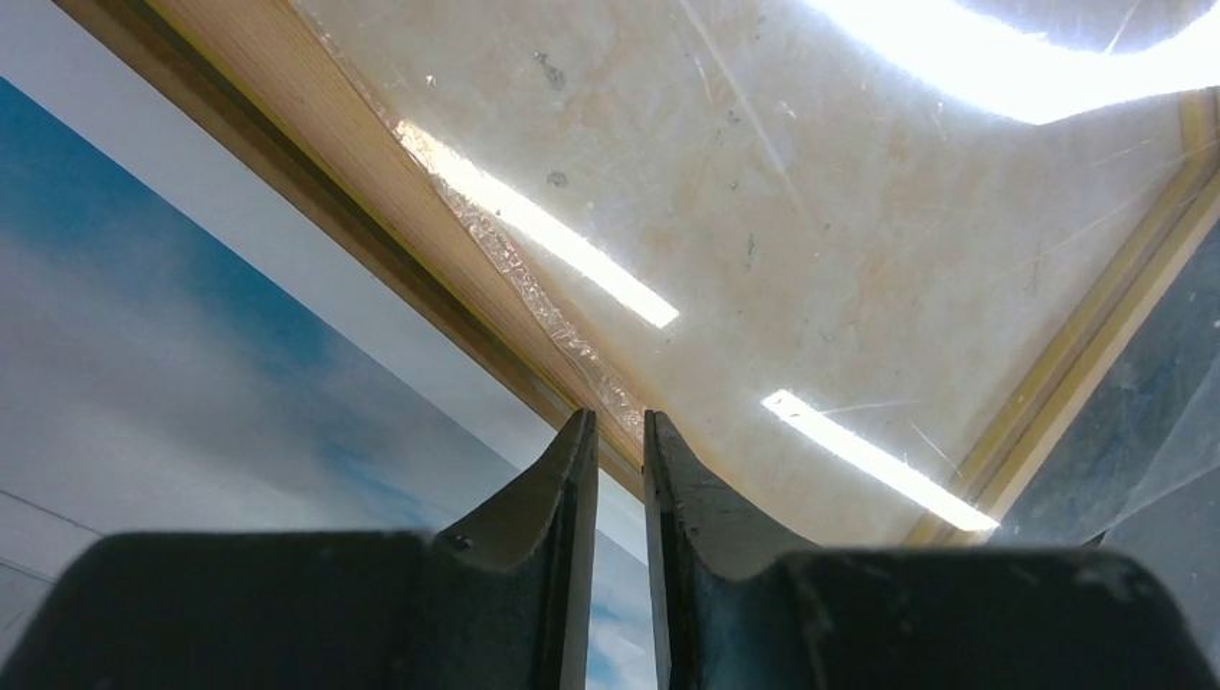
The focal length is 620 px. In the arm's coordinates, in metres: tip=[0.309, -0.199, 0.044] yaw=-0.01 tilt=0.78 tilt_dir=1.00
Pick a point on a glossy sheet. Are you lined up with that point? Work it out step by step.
Glossy sheet: at (802, 200)
Where the gripper would land if lowered vertically: (572, 392)
Gap right in the picture: about 0.082 m
Gap up in the picture: about 0.053 m
Picture right, in the arm's axes = (cos(yaw), sin(yaw)) = (cos(-0.01), sin(-0.01)) = (1.000, -0.010)
Picture up, in the arm's axes = (-sin(yaw), cos(yaw)) = (0.010, 1.000)
Move = gap right * picture right + gap up * picture up = 0.082 * (1.000, -0.010) + 0.053 * (0.010, 1.000) = (0.083, 0.052) m
Goal = tip + move = (0.309, -0.199) + (0.083, 0.052) = (0.392, -0.147) m
Length of the move = sqrt(0.083^2 + 0.052^2) = 0.098 m
Lined up (within 0.02 m)? 0.098 >= 0.02, so no
